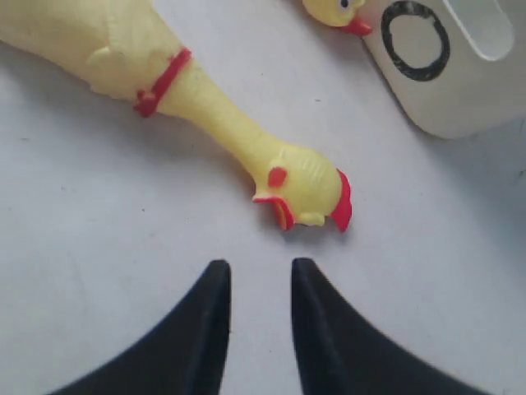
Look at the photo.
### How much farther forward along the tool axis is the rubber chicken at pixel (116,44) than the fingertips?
about 0.127 m

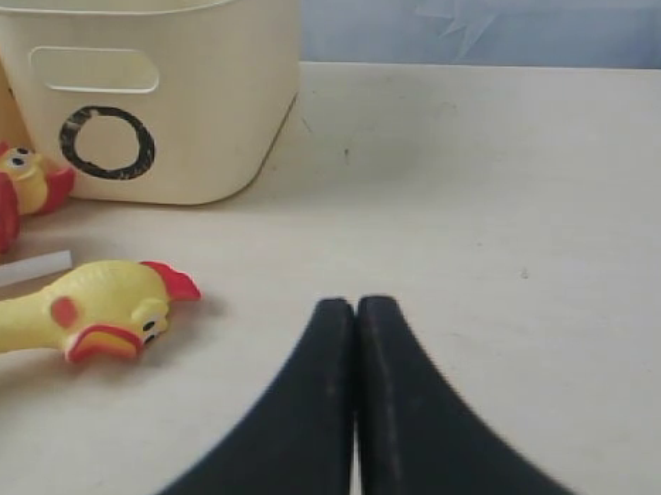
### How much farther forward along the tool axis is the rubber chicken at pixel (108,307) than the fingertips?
about 0.202 m

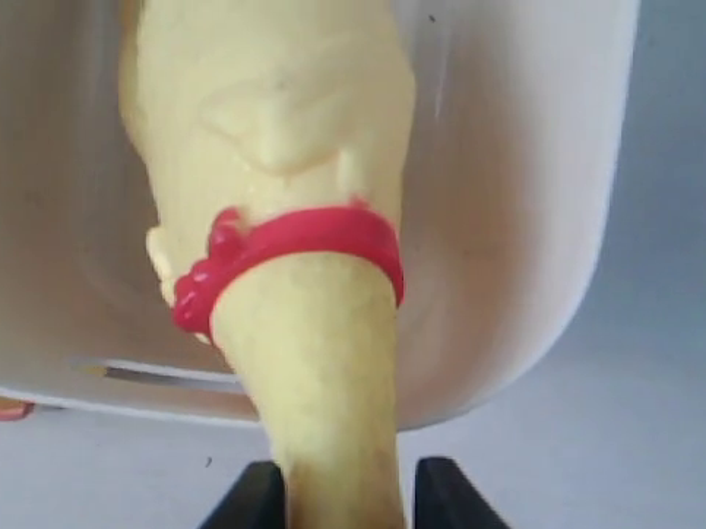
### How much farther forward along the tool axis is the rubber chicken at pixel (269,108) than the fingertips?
about 0.034 m

